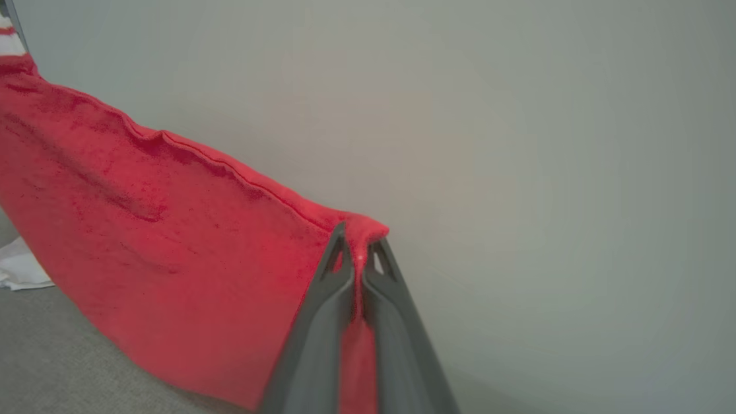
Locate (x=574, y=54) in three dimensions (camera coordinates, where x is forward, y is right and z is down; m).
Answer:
(0.237, 0.149, -0.110)

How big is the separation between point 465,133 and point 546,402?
0.354 metres

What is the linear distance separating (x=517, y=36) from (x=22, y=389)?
43.8 cm

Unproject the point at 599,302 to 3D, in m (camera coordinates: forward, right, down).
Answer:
(0.334, 0.230, 0.095)

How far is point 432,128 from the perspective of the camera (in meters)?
0.298

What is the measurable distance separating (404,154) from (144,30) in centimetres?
33.4

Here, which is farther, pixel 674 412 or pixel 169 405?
pixel 674 412

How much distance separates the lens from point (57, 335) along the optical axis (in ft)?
0.783

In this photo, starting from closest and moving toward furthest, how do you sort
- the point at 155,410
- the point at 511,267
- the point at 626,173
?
the point at 155,410 → the point at 626,173 → the point at 511,267

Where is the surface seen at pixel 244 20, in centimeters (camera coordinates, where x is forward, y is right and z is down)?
(30.5, -12.1, -18.3)

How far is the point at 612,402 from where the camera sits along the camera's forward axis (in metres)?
0.384

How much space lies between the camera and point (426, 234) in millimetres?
361

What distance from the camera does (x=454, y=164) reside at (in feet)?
1.012

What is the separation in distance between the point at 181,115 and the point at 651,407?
25.90 inches

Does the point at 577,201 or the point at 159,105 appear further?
the point at 159,105

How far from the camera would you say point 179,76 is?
1.200 feet

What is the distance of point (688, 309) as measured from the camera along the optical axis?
0.307 metres

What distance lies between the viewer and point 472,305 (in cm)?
38.9

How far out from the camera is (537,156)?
0.281 meters

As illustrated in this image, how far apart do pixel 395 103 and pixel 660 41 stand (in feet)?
0.621

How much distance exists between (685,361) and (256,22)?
0.548 metres

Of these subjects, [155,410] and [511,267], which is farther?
[511,267]

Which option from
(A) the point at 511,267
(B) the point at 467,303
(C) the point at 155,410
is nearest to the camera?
(C) the point at 155,410
